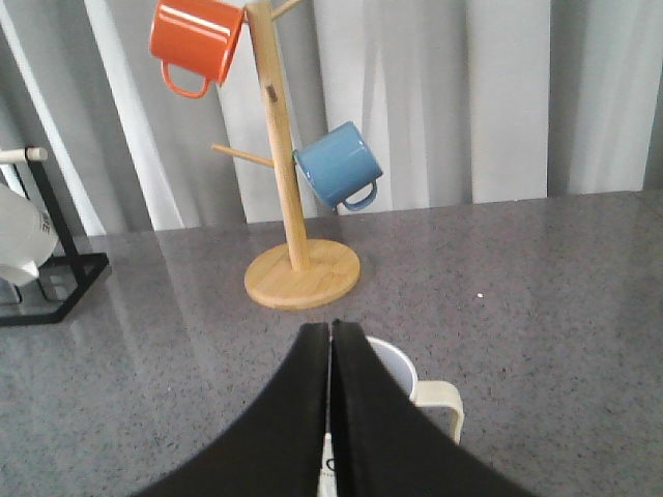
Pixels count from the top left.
Prompt: How far does the cup near (339, 165) lie from the point of view of this shot? Roughly is fine. Reply in plain English.
Response: The cup near (339, 165) is at a depth of 20 inches.

Prompt: Estimate the cup near (339, 165)'s real width, not how big it looks in the image. Roughly is fine. Reply in plain English.
Response: Measured across, the cup near (339, 165) comes to 3 inches.

